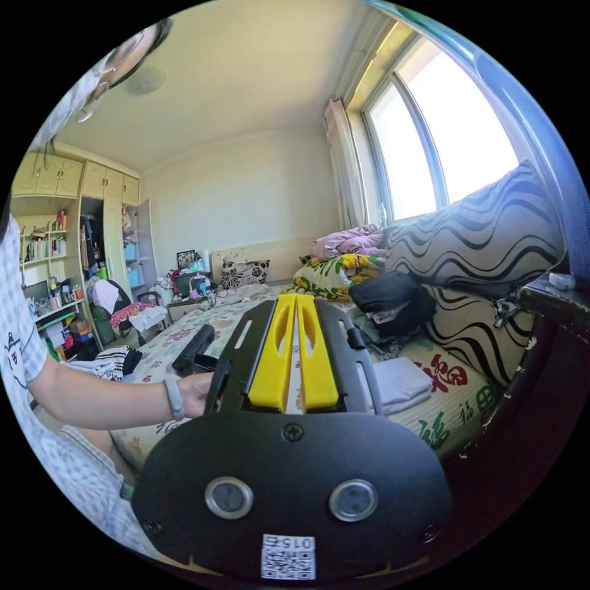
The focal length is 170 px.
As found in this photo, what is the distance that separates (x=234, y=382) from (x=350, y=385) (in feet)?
0.156

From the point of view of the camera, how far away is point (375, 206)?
5.428 feet

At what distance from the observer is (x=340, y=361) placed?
7.2cm

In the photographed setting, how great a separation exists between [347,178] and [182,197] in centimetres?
253.1

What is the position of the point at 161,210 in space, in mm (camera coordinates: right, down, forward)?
(-2316, -1542, 2173)

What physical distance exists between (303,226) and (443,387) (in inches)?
97.61

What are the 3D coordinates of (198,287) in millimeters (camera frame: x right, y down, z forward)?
(-1366, -190, 2162)

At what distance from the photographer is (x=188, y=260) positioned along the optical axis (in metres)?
2.406

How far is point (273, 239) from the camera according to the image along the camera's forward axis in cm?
246.7

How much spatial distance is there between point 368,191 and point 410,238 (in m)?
1.192

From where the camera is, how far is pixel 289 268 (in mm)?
2522

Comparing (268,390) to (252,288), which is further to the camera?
(252,288)

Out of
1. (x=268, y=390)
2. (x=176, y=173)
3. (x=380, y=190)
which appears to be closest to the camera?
(x=268, y=390)

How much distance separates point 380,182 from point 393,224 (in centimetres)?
56.0

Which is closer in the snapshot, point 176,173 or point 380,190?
point 380,190

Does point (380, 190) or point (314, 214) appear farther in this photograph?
point (314, 214)

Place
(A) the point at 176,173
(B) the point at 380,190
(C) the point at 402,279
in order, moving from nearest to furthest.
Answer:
(C) the point at 402,279 < (B) the point at 380,190 < (A) the point at 176,173

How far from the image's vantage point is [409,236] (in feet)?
2.717

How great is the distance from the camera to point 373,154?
1.506 metres

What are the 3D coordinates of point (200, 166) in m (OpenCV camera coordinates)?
(-1.585, -2.184, 2.037)

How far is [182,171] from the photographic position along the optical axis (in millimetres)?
2022

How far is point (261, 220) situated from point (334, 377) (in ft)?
8.768

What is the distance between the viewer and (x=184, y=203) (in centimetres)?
219.4
